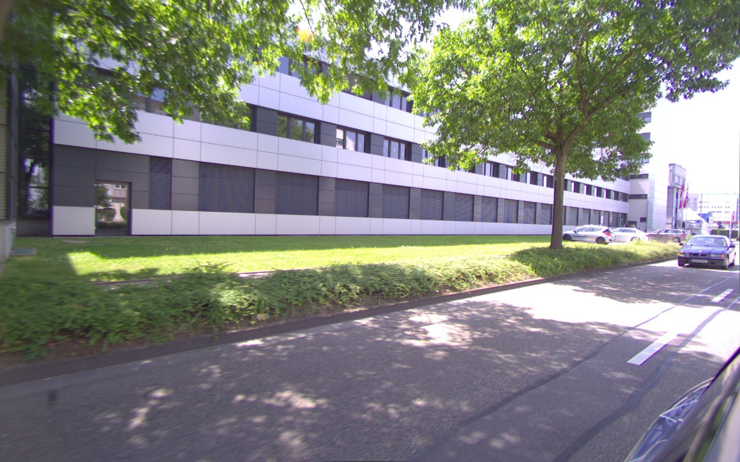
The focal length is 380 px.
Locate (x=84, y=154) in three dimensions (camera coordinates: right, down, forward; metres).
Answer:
(-10.97, -2.70, 14.96)

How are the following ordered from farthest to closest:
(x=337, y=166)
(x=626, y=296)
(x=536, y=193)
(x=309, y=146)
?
(x=536, y=193)
(x=337, y=166)
(x=309, y=146)
(x=626, y=296)

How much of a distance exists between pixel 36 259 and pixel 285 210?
39.7ft

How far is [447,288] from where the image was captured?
26.4 feet

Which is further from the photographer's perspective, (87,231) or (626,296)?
(87,231)

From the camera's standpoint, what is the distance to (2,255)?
9.25 m

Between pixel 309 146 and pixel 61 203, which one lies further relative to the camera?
pixel 309 146

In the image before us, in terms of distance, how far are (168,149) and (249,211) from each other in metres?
4.65

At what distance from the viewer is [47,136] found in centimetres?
1537

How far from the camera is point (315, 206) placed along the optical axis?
22244 mm

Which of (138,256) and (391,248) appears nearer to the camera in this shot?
(138,256)

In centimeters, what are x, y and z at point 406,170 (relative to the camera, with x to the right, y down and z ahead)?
(293, -379, 2683)

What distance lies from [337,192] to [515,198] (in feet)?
71.1

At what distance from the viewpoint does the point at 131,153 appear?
630 inches

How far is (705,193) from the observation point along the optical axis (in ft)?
202

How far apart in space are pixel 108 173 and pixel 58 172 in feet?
5.22

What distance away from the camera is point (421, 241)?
66.2 ft

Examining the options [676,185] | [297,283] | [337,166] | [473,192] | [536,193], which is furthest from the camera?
[676,185]

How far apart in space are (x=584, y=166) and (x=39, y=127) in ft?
81.3

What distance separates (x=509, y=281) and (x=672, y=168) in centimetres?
8381

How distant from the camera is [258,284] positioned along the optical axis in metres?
5.72

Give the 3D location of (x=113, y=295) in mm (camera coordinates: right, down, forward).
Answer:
(-3041, 809, 4632)

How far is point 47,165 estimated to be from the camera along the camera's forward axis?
50.5 ft
